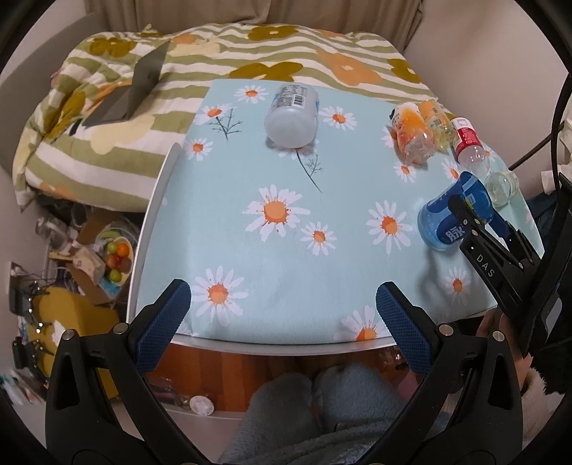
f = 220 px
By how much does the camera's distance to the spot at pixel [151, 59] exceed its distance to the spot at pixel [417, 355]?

The spot at pixel [151, 59] is 39.2 cm farther back.

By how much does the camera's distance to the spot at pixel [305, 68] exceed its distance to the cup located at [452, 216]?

The spot at pixel [305, 68] is 45.0 cm farther back.

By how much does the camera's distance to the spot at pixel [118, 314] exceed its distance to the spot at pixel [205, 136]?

The spot at pixel [118, 314] is 32.8 cm farther back.

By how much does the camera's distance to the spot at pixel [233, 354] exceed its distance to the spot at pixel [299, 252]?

The spot at pixel [233, 354] is 55.0 cm farther back.

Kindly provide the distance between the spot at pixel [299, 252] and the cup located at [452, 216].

Around 17.1 cm, point to point.

